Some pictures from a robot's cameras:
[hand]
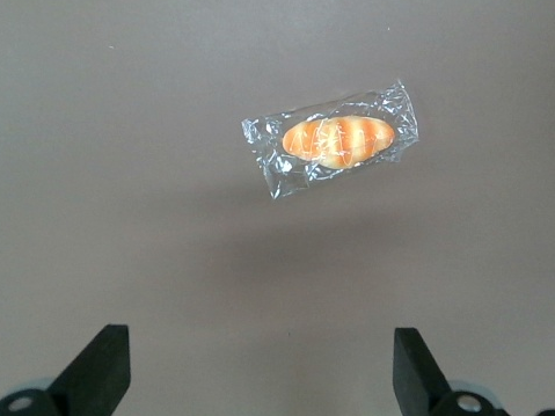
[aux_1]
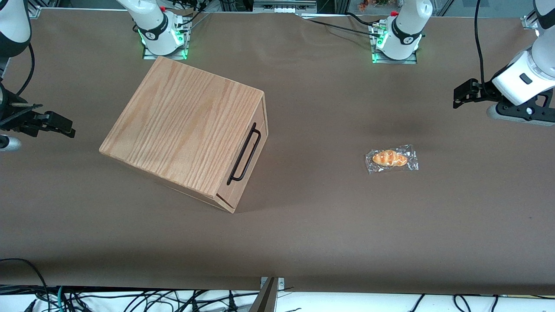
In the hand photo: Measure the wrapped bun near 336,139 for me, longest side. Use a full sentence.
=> The maximum extent of the wrapped bun near 336,139 is roughly 13.4cm.
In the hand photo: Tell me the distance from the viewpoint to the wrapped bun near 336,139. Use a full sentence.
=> The wrapped bun near 336,139 appears at a camera distance of 54.2cm.
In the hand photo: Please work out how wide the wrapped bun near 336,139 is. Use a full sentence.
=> The wrapped bun near 336,139 is approximately 6.2cm in width.
